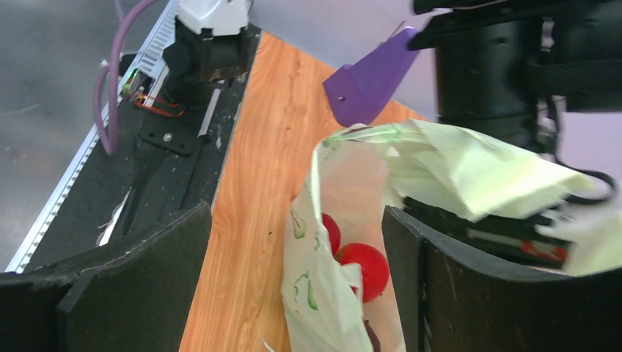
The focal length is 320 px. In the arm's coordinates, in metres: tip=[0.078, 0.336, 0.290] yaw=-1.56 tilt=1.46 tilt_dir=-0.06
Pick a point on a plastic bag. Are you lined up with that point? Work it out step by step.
Plastic bag: pixel (435, 163)
Where the gripper would land, going straight down: (178, 302)
Error right in the image ≈ 0.079 m
Error up in the image ≈ 0.041 m
Image right, in the arm's axes = (cos(yaw), sin(yaw)) = (cos(-1.56), sin(-1.56)) = (0.011, -1.000)
Image up, in the arm's axes = (-sin(yaw), cos(yaw)) = (1.000, 0.011)
Move = error right × image right + error up × image up = 0.079 × (0.011, -1.000) + 0.041 × (1.000, 0.011) = (0.042, -0.079) m
Goal = tip + move = (0.078, 0.336) + (0.042, -0.079) = (0.120, 0.257) m
Distance to move = √(0.042² + (-0.079)²) = 0.089 m
Lined up (within 0.02 m)? 0.089 ≥ 0.02, so no
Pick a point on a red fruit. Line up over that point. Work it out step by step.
Red fruit: pixel (359, 253)
Where the gripper would land, going straight down: (178, 302)
Error right in the image ≈ 0.215 m
Error up in the image ≈ 0.076 m
Image right, in the arm's axes = (cos(yaw), sin(yaw)) = (cos(-1.56), sin(-1.56)) = (0.011, -1.000)
Image up, in the arm's axes = (-sin(yaw), cos(yaw)) = (1.000, 0.011)
Move = error right × image right + error up × image up = 0.215 × (0.011, -1.000) + 0.076 × (1.000, 0.011) = (0.078, -0.214) m
Goal = tip + move = (0.078, 0.336) + (0.078, -0.214) = (0.156, 0.122) m
Distance to move = √(0.078² + (-0.214)²) = 0.228 m
Lined up before the move (within 0.02 m)? 0.228 ≥ 0.02, so no
